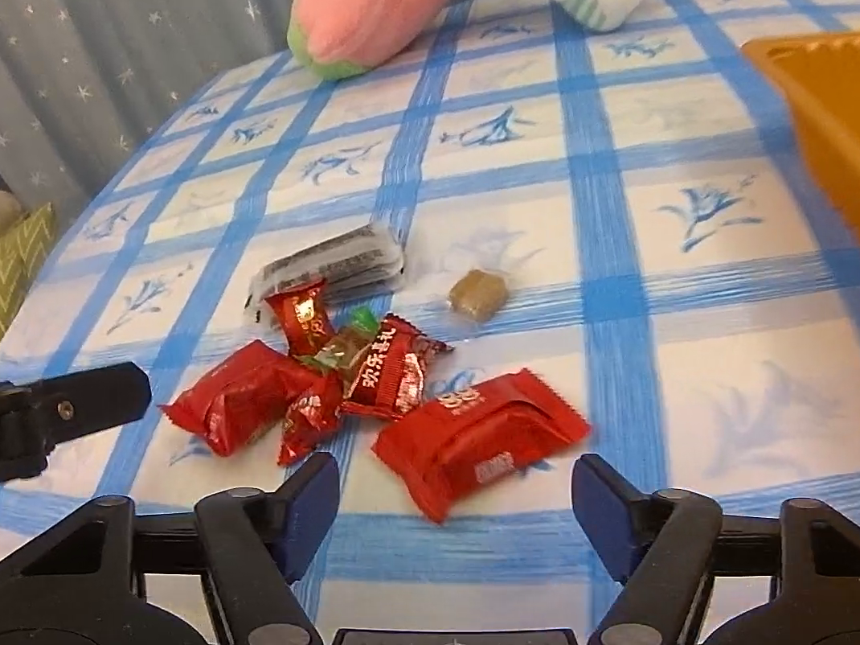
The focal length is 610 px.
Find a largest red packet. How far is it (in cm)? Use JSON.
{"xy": [481, 449], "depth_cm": 19.7}
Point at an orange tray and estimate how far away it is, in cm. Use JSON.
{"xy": [850, 168], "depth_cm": 17.9}
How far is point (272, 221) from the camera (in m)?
0.381
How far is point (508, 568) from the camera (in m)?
0.182
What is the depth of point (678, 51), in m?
0.401
